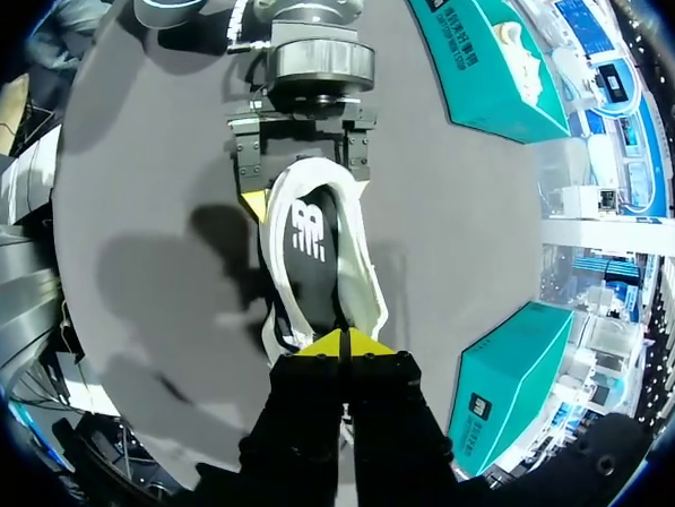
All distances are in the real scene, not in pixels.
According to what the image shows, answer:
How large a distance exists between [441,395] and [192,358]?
17.15 inches

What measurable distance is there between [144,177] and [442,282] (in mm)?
424

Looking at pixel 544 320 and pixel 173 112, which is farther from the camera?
pixel 544 320

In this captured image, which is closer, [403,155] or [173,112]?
[173,112]

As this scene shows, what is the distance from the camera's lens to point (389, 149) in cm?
28.8

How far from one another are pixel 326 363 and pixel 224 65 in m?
0.325

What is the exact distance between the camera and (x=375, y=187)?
0.939 ft

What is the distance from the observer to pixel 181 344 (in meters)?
0.224

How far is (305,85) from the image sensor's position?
0.383ft

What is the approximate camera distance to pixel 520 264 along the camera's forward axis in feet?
1.406

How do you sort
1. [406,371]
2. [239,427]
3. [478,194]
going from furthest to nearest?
[478,194]
[239,427]
[406,371]

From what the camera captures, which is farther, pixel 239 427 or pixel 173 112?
pixel 239 427

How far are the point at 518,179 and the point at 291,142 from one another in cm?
48.3

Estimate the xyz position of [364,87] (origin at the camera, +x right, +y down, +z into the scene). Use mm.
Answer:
(16, -103, 123)

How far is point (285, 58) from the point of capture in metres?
0.103

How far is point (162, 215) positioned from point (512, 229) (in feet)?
1.936

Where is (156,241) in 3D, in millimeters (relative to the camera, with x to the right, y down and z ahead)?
(-197, -11, 206)

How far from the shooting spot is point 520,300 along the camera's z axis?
447mm

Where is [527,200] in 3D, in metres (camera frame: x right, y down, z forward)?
(0.445, -0.119, 0.423)

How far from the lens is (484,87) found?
0.237 m

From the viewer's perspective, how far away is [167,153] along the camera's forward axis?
19.9cm

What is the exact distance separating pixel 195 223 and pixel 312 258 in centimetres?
13.2

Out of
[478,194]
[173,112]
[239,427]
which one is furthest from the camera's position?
[478,194]
